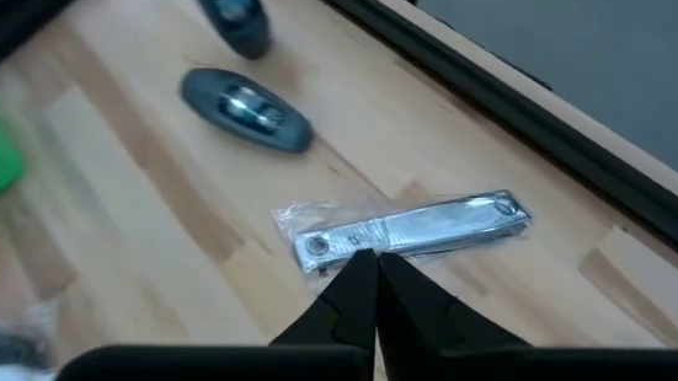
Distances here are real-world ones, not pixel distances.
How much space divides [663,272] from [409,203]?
16.0cm

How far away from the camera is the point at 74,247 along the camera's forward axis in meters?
0.340

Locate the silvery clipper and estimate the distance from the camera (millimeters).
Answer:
(405,234), 279 millimeters

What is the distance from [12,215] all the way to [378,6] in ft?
1.250

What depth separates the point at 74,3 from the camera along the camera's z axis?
456 mm

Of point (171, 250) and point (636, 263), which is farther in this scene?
point (171, 250)

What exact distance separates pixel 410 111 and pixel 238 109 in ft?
0.438

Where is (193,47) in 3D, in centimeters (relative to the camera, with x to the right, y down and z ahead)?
(-14.2, -14.0, 39.1)

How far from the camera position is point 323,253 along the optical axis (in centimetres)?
28.8

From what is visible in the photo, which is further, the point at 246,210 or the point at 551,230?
the point at 246,210

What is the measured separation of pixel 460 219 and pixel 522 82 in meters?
0.112

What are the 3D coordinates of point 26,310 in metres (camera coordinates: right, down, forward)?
(-0.260, 0.100, 0.327)

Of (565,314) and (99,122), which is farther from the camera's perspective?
(99,122)

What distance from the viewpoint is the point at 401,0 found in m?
0.341

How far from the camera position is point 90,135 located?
0.380 m

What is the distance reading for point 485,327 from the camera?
0.210 ft

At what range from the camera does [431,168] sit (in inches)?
11.62

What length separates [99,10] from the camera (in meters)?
0.442
